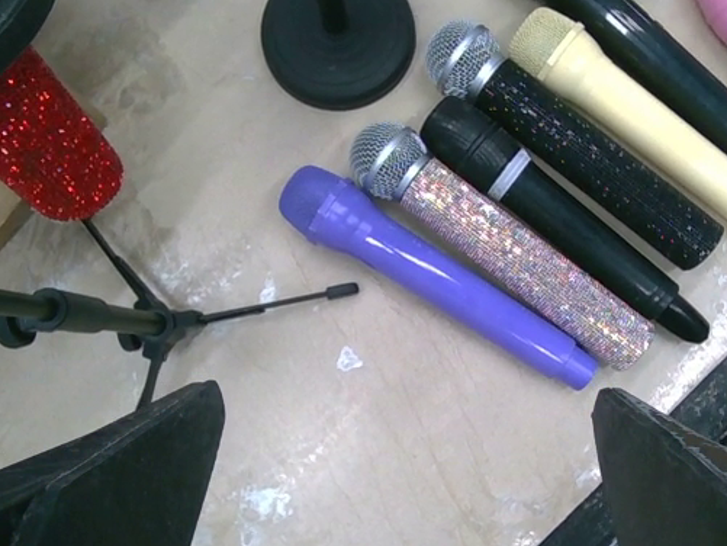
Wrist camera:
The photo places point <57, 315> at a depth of 29.3 cm.
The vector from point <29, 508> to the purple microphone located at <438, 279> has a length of 33.2 cm.
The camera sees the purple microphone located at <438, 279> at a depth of 40.1 cm.
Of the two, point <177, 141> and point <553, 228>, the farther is point <177, 141>.
